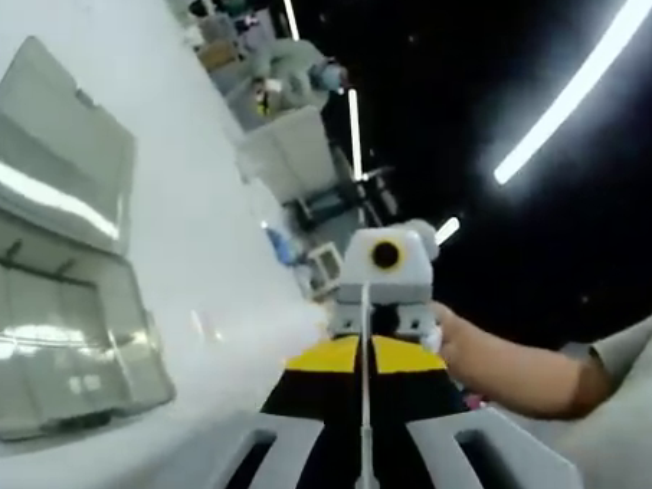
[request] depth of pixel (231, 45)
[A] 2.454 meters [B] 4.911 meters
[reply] [A] 2.454 meters
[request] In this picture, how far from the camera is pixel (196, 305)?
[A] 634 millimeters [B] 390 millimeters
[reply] [B] 390 millimeters
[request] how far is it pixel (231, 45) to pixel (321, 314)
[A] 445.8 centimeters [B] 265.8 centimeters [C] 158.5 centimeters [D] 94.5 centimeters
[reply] [B] 265.8 centimeters
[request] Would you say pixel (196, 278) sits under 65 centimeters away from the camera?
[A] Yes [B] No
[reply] [A] Yes
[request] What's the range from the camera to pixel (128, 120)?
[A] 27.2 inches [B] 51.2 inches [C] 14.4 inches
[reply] [C] 14.4 inches
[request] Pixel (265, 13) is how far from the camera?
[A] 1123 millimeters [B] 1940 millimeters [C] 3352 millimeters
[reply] [C] 3352 millimeters
